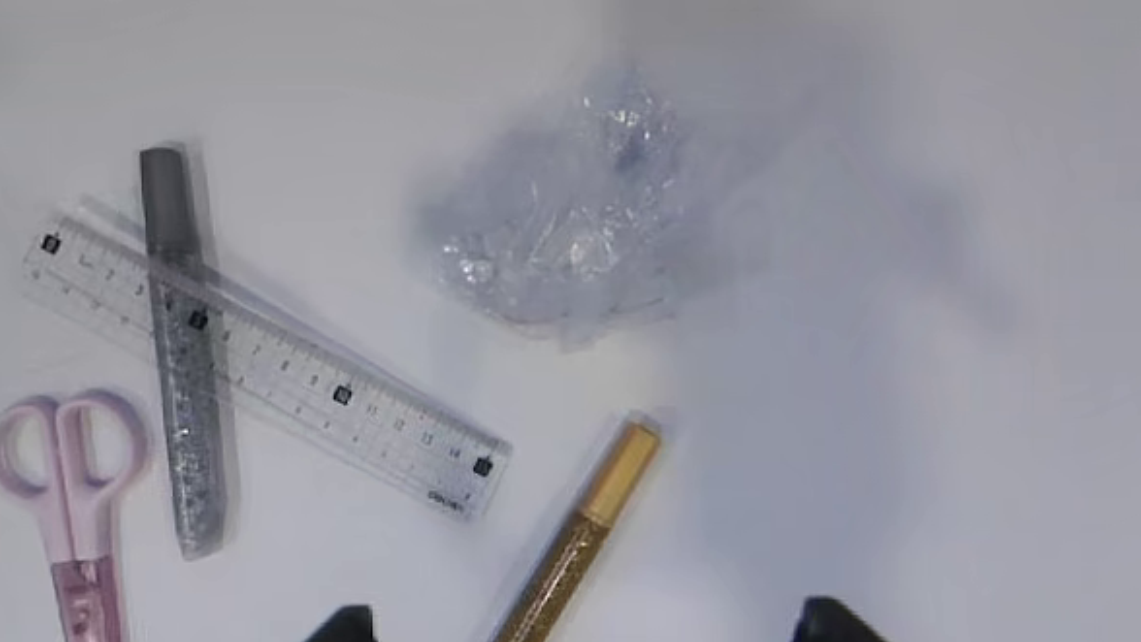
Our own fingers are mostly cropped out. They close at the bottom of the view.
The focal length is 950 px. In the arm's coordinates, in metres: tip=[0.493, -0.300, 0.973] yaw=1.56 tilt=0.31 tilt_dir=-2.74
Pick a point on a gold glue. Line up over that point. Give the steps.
Gold glue: at (540, 604)
Going straight down, the gripper lands at: (640, 434)
Error right in the picture: about -0.030 m
Error up in the picture: about -0.053 m
Picture right, in the arm's axes = (cos(yaw), sin(yaw)) = (cos(1.56), sin(1.56)) = (0.011, 1.000)
Picture up, in the arm's axes = (-sin(yaw), cos(yaw)) = (-1.000, 0.011)
Move = error right * picture right + error up * picture up = -0.030 * (0.011, 1.000) + (-0.053) * (-1.000, 0.011) = (0.053, -0.031) m
New position = tip + move = (0.493, -0.300) + (0.053, -0.031) = (0.546, -0.331) m
Distance to move = sqrt(0.053^2 + (-0.031)^2) = 0.061 m
Already lined up (within 0.02 m)? 0.061 >= 0.02, so no
